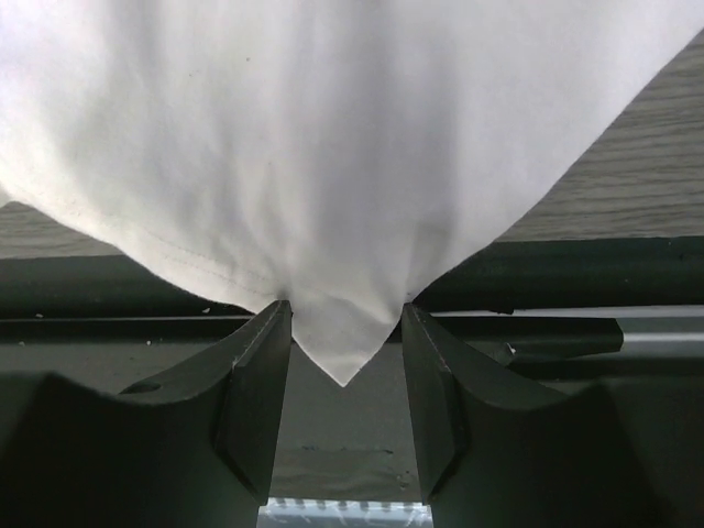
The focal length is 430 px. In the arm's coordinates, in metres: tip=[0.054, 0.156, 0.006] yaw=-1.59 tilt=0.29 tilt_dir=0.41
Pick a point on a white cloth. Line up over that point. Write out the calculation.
White cloth: pixel (319, 154)
Where the gripper would land: (345, 315)
Error right in the picture: about -0.006 m
Error up in the picture: about 0.059 m
Picture right, in the arm's axes = (cos(yaw), sin(yaw)) = (cos(-1.59), sin(-1.59)) = (-0.019, -1.000)
Picture up, in the arm's axes = (-sin(yaw), cos(yaw)) = (1.000, -0.019)
Move = error right * picture right + error up * picture up = -0.006 * (-0.019, -1.000) + 0.059 * (1.000, -0.019) = (0.059, 0.005) m
New position = tip + move = (0.054, 0.156) + (0.059, 0.005) = (0.113, 0.161) m
Length of the move = sqrt(0.059^2 + 0.005^2) = 0.059 m
Already lined up (within 0.02 m)? 0.059 >= 0.02, so no
